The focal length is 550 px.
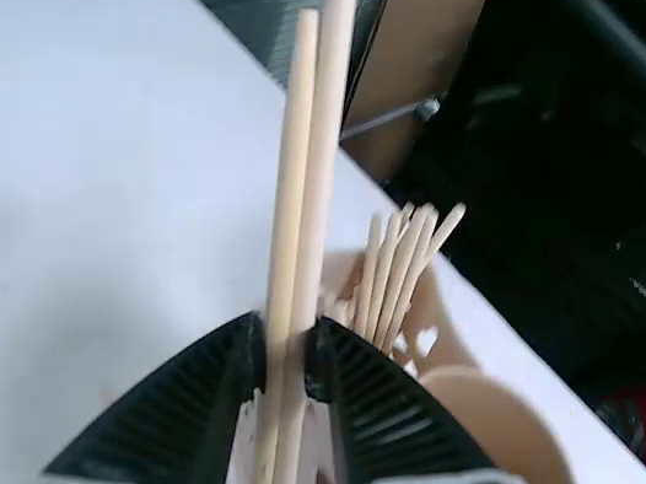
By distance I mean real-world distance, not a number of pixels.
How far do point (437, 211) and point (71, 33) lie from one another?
53.4 centimetres

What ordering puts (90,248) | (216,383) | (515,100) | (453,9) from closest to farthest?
(216,383) < (90,248) < (515,100) < (453,9)

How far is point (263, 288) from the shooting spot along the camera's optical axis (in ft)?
1.40

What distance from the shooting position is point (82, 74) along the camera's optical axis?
0.49 m

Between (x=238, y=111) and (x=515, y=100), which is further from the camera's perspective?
(x=515, y=100)

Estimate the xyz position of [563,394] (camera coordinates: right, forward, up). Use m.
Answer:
(0.200, 0.470, -0.127)

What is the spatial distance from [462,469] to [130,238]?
364 mm

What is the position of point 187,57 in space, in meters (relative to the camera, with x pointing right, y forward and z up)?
(-0.136, 0.552, 0.186)

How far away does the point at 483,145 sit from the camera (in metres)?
0.74

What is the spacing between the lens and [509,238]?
2.464ft

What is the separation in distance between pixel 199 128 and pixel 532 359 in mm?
356

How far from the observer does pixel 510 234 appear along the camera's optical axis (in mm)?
746

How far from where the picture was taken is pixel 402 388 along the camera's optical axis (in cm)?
10.6

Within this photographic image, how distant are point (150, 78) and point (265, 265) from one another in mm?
222

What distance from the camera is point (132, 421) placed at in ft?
0.30

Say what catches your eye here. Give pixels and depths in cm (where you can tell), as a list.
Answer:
- paper cup (502, 436)
- basket (434, 312): 29.3 cm

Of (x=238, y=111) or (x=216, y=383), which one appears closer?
(x=216, y=383)

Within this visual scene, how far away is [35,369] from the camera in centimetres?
33.3
